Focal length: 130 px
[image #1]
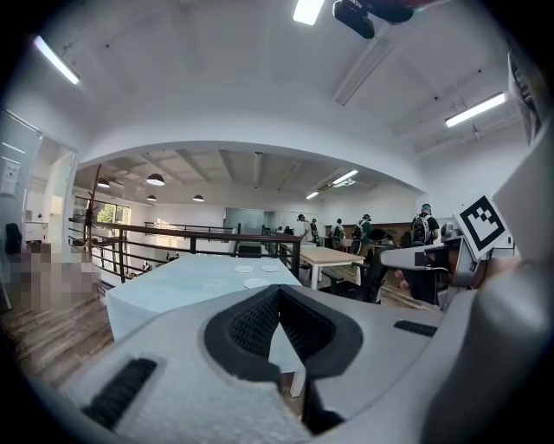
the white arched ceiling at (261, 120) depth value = 156 centimeters
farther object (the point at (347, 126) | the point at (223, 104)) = The point at (347, 126)
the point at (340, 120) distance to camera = 180 centimeters
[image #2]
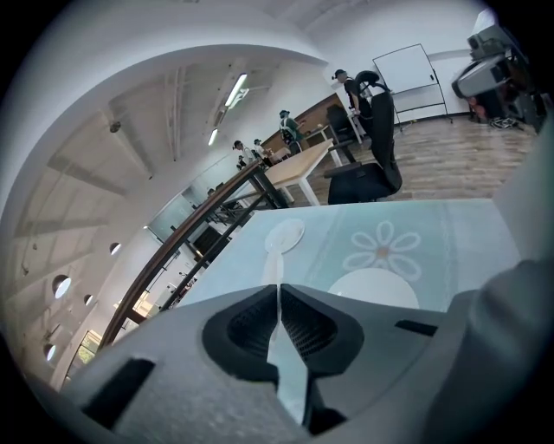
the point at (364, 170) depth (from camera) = 100 centimeters
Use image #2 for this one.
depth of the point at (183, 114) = 269 centimeters
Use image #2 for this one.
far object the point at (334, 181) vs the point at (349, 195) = The point at (334, 181)
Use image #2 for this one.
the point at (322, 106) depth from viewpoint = 302 centimeters
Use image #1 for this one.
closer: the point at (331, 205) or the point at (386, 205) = The point at (386, 205)
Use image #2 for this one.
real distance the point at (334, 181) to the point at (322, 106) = 358 centimeters
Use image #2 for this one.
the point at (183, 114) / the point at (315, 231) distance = 478 centimeters
